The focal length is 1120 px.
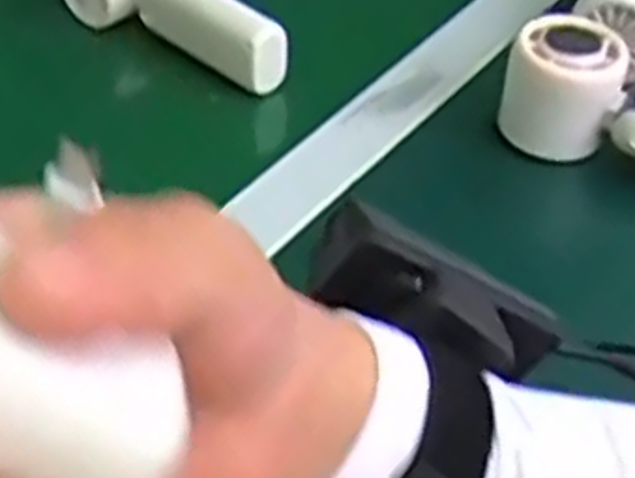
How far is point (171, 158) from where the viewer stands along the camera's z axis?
708 mm

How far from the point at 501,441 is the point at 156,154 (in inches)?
18.33

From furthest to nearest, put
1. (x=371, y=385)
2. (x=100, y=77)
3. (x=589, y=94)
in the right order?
1. (x=100, y=77)
2. (x=589, y=94)
3. (x=371, y=385)

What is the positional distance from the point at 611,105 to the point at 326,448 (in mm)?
361

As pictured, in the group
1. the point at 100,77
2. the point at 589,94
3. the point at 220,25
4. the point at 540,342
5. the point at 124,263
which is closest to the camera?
the point at 124,263

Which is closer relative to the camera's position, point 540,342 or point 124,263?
point 124,263

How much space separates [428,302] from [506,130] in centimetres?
31.4

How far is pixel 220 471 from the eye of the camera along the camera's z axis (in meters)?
0.239

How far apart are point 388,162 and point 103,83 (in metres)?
0.205

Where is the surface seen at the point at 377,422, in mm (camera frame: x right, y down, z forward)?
(14, 43, 264)

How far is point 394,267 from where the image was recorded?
0.300 metres

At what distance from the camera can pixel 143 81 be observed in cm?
69.5

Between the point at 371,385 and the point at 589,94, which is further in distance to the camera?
the point at 589,94

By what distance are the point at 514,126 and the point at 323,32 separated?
0.384 meters

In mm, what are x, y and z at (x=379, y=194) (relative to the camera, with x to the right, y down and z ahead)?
(35, -26, 638)

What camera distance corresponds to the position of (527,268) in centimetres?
61.0

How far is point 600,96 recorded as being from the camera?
0.563 metres

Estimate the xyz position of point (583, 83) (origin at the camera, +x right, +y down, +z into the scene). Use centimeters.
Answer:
(13.0, -7.6, 55.4)

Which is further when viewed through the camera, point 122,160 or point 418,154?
point 122,160

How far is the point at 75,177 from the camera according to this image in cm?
19.3

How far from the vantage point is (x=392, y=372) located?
271 mm

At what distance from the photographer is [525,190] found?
1.948 ft

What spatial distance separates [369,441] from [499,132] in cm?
35.8
